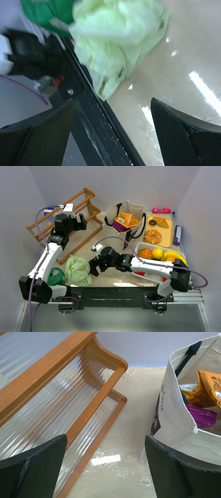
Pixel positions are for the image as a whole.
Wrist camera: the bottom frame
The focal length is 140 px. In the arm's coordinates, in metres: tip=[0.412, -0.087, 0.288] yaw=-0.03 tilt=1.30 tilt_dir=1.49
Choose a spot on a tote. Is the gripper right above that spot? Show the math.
Tote: pixel (174, 425)
Going straight down, the gripper lands at: (94, 465)
Gap right in the image ≈ 0.140 m
Gap up in the image ≈ 0.052 m
Image right, in the arm's axes = (cos(yaw), sin(yaw)) = (cos(-0.03), sin(-0.03)) = (1.000, -0.030)
Image up, in the arm's axes = (-sin(yaw), cos(yaw)) = (0.030, 1.000)
Move = gap right × image right + gap up × image up = 0.140 × (1.000, -0.030) + 0.052 × (0.030, 1.000) = (0.142, 0.048) m
Target = tip + move = (0.412, -0.087) + (0.142, 0.048) = (0.554, -0.039) m
Length of the move = √(0.142² + 0.048²) = 0.150 m
Lined up (within 0.02 m)? 0.150 ≥ 0.02, so no
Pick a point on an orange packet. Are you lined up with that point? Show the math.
Orange packet: pixel (210, 384)
Going straight down, the gripper lands at: (94, 465)
Gap right in the image ≈ 0.225 m
Gap up in the image ≈ 0.140 m
Image right, in the arm's axes = (cos(yaw), sin(yaw)) = (cos(-0.03), sin(-0.03)) = (1.000, -0.030)
Image up, in the arm's axes = (-sin(yaw), cos(yaw)) = (0.030, 1.000)
Move = gap right × image right + gap up × image up = 0.225 × (1.000, -0.030) + 0.140 × (0.030, 1.000) = (0.229, 0.133) m
Target = tip + move = (0.412, -0.087) + (0.229, 0.133) = (0.641, 0.046) m
Length of the move = √(0.229² + 0.133²) = 0.265 m
Lined up (within 0.02 m)? 0.265 ≥ 0.02, so no
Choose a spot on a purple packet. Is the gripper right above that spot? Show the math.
Purple packet: pixel (202, 416)
Going straight down, the gripper lands at: (94, 465)
Gap right in the image ≈ 0.267 m
Gap up in the image ≈ 0.106 m
Image right, in the arm's axes = (cos(yaw), sin(yaw)) = (cos(-0.03), sin(-0.03)) = (1.000, -0.030)
Image up, in the arm's axes = (-sin(yaw), cos(yaw)) = (0.030, 1.000)
Move = gap right × image right + gap up × image up = 0.267 × (1.000, -0.030) + 0.106 × (0.030, 1.000) = (0.270, 0.098) m
Target = tip + move = (0.412, -0.087) + (0.270, 0.098) = (0.682, 0.011) m
Length of the move = √(0.270² + 0.098²) = 0.287 m
Lined up (within 0.02 m)? 0.287 ≥ 0.02, so no
